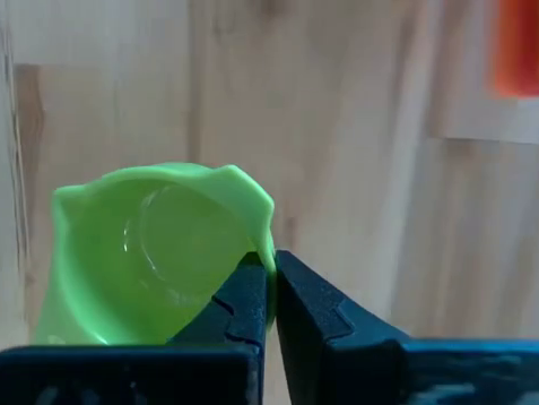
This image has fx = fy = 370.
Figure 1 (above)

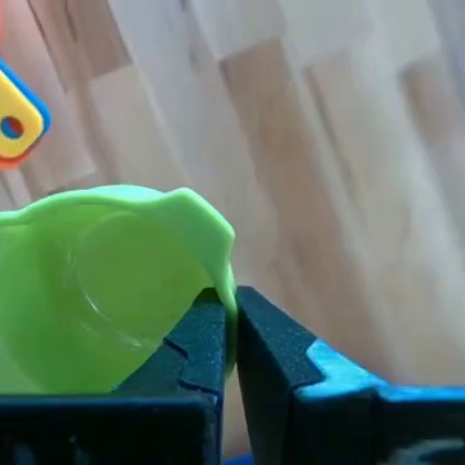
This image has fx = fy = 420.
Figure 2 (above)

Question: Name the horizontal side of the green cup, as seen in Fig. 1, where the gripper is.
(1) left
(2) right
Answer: 2

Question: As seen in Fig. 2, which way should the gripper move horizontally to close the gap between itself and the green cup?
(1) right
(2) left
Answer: 2

